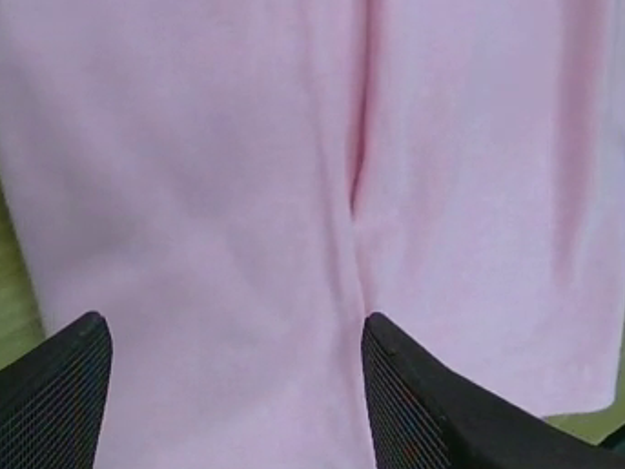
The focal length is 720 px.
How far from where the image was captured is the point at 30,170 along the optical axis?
17.5cm

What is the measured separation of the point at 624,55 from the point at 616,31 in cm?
1.1

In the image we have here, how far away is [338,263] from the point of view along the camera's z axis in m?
0.238

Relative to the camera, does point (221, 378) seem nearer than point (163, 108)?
No

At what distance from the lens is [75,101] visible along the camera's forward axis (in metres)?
0.179

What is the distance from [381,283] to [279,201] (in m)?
0.055

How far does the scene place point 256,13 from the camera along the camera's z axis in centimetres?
19.5

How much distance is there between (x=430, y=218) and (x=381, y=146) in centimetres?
3.8

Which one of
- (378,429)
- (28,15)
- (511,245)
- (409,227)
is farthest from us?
(511,245)

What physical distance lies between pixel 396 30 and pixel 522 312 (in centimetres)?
13.3

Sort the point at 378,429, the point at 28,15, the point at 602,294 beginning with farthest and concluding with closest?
the point at 602,294, the point at 28,15, the point at 378,429

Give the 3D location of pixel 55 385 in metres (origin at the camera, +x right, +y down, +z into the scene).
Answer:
(-0.039, 0.023, 0.106)

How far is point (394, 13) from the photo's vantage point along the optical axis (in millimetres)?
216

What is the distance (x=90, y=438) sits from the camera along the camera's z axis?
0.126m

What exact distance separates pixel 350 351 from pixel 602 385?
0.450 ft

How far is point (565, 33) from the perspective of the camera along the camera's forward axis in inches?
10.34

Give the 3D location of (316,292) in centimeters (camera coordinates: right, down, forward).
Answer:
(0.1, 1.9, 23.8)

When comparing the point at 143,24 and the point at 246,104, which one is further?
the point at 246,104

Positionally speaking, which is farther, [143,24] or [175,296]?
[175,296]

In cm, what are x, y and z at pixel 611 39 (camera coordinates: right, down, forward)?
(11.2, -7.3, 27.6)

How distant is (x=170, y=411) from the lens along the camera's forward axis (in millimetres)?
221

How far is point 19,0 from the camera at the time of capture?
16.5 cm

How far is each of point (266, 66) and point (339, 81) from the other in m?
0.024
